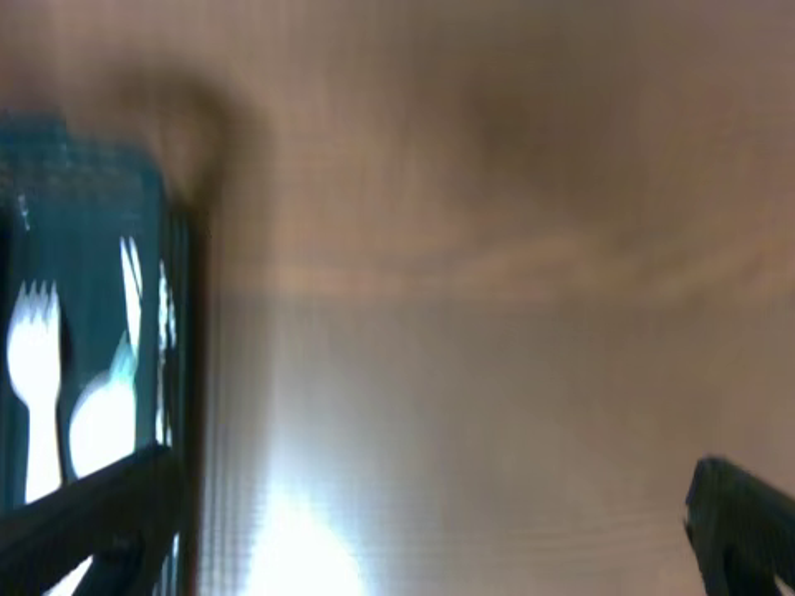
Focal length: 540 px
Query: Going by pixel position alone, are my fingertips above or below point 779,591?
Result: Above
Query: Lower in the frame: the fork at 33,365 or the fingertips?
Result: The fingertips
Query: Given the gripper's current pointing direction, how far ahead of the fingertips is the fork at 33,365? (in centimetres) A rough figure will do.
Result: 18 cm
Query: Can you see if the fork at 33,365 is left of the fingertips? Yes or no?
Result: Yes
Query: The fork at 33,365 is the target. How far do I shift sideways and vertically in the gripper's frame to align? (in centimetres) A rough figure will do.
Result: 22 cm left, then 8 cm down
